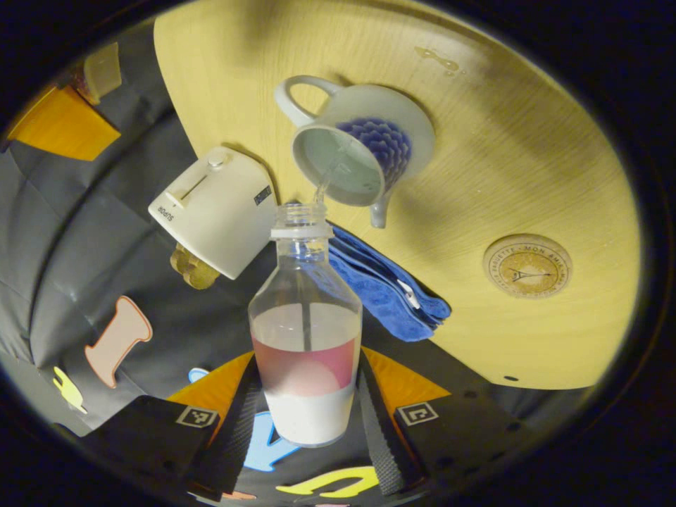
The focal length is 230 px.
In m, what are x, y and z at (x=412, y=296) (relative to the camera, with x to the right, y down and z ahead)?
(0.120, 0.075, 0.341)

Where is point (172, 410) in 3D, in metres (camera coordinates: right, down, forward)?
(-0.064, 0.075, 0.050)

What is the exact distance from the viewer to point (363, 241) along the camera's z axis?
35.0 centimetres

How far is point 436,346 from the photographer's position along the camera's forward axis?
0.512 m

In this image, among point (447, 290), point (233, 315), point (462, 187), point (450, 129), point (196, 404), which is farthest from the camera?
point (233, 315)

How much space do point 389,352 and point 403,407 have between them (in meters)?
0.451

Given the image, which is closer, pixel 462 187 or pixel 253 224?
pixel 462 187

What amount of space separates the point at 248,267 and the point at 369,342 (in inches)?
12.77

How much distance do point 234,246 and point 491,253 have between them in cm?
35.2

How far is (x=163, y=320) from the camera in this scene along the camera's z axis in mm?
352

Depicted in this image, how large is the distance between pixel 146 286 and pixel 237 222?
0.312 metres

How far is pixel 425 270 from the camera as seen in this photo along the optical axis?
1.046 ft

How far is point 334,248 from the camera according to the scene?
34.7cm

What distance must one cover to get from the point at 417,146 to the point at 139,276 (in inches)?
22.20

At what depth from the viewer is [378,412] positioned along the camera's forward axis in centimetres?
7.1

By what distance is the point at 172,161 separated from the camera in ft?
1.153

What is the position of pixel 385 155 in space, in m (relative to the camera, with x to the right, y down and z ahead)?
(0.028, -0.060, 0.112)

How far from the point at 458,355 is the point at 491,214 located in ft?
1.727

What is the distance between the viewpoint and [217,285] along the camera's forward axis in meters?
0.407

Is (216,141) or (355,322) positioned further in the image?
(216,141)

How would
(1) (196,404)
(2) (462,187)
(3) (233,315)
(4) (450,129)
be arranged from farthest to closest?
1. (3) (233,315)
2. (2) (462,187)
3. (4) (450,129)
4. (1) (196,404)

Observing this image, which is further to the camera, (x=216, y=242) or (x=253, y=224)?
(x=253, y=224)

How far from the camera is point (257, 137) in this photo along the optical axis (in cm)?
25.3
